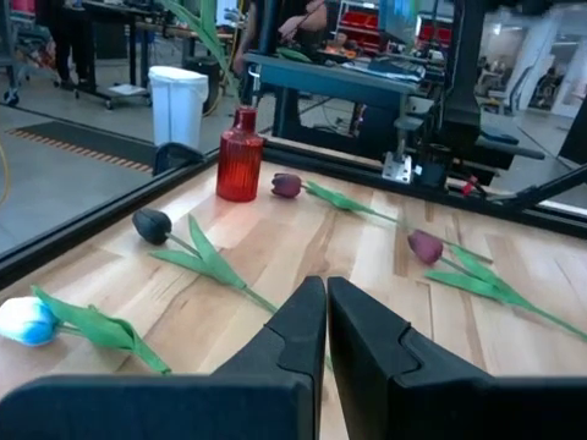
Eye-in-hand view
* **depth order pixel (x=388, y=252) vs pixel (x=367, y=348) - farther:** Pixel (x=388, y=252)
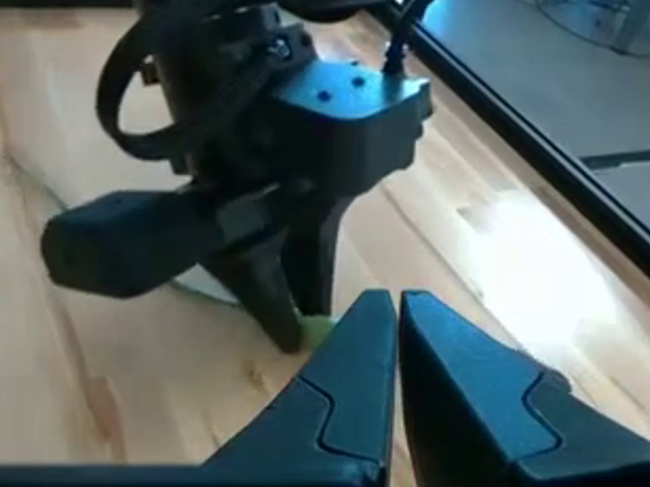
* **depth order pixel (x=186, y=304) vs pixel (x=100, y=28) - farther:** Pixel (x=100, y=28)
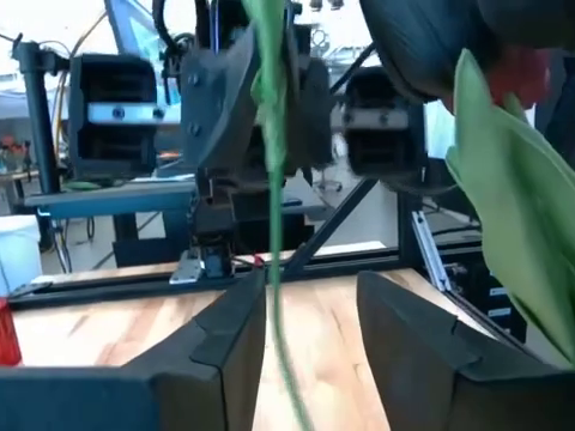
* **depth order pixel (x=206, y=144) vs pixel (x=347, y=384) - farther:** Pixel (x=347, y=384)
